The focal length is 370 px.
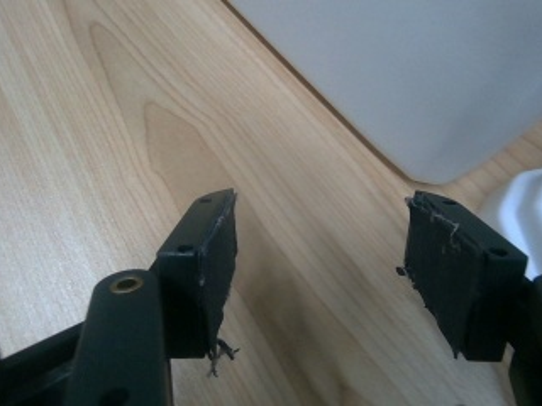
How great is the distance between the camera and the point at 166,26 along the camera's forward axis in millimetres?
176

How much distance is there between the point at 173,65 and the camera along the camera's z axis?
16.5 centimetres

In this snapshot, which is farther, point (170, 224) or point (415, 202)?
point (170, 224)

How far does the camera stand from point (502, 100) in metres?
0.090

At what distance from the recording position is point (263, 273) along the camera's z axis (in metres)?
0.121

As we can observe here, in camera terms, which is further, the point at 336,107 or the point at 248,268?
the point at 336,107

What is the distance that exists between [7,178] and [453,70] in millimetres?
151

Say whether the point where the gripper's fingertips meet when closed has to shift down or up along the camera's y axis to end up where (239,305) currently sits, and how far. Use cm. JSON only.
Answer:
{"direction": "down", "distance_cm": 2.6}

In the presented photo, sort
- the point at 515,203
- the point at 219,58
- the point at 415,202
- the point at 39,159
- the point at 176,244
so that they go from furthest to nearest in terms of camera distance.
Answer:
the point at 219,58 → the point at 39,159 → the point at 515,203 → the point at 415,202 → the point at 176,244

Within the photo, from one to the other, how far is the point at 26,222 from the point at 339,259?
0.352 feet

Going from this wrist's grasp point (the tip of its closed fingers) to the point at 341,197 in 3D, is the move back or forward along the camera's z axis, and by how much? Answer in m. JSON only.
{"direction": "forward", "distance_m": 0.024}

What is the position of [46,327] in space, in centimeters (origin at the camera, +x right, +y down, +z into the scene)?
(-6.7, 3.7, 11.2)

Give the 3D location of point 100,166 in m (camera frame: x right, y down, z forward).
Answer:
(-0.063, -0.014, 0.139)

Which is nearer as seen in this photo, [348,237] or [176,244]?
[176,244]

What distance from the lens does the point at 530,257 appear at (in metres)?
0.106

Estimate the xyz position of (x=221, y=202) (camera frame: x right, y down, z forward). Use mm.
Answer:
(-12, 0, 89)

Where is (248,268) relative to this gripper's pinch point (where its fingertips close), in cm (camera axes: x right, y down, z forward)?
(-2.1, 1.5, 1.0)

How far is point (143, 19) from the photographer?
17.8cm

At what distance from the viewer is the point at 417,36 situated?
0.100 m

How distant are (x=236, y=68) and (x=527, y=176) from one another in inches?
4.82

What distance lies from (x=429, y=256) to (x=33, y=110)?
0.510ft

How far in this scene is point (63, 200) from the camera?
132mm

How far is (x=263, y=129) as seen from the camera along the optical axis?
0.149 meters

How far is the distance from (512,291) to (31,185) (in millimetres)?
149

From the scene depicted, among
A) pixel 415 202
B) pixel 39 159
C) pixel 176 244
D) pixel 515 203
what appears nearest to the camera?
pixel 176 244

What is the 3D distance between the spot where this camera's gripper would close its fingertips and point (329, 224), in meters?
0.020
